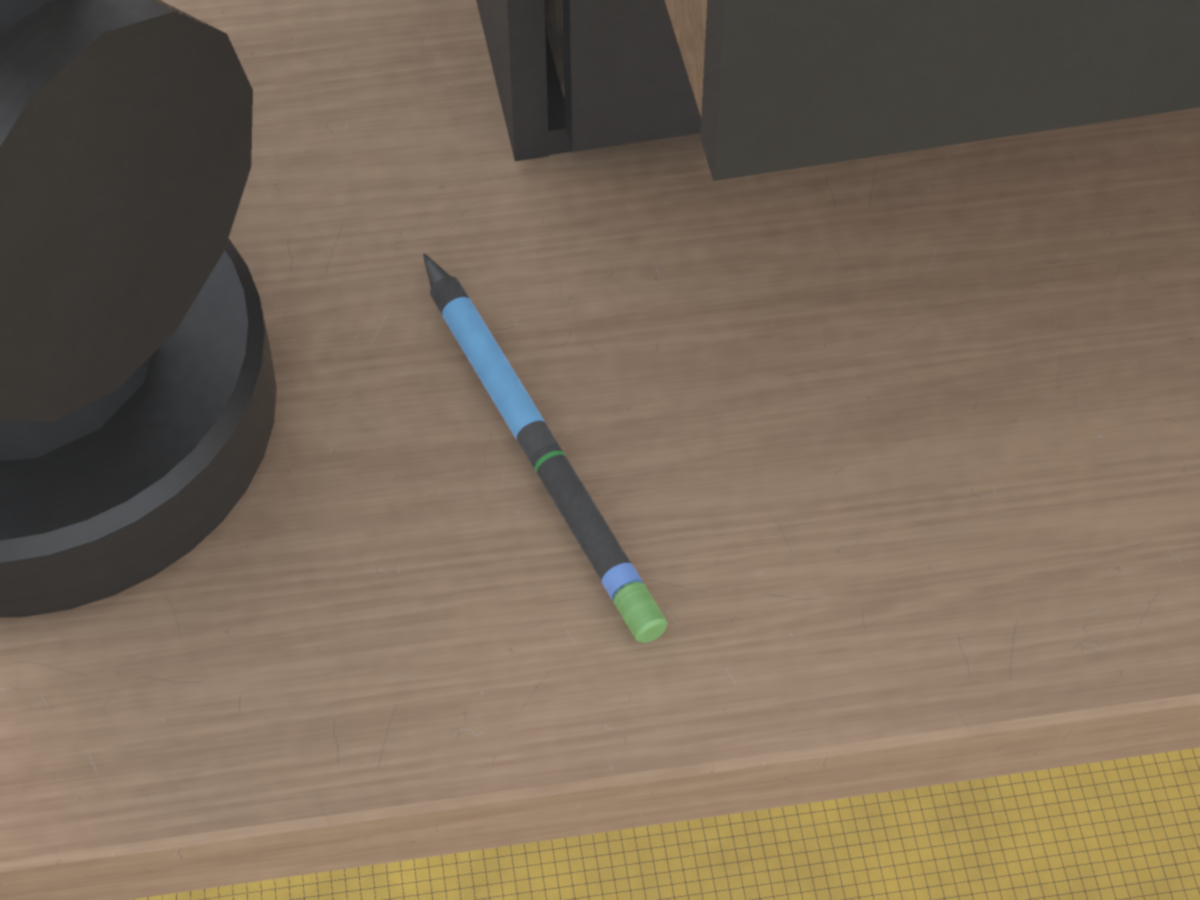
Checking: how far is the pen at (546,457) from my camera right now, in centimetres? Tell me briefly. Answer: The depth is 60.4cm.
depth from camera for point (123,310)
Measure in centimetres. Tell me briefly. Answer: I'd say 53.0cm.
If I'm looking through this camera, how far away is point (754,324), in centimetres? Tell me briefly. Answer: It's roughly 64.3cm from the lens.
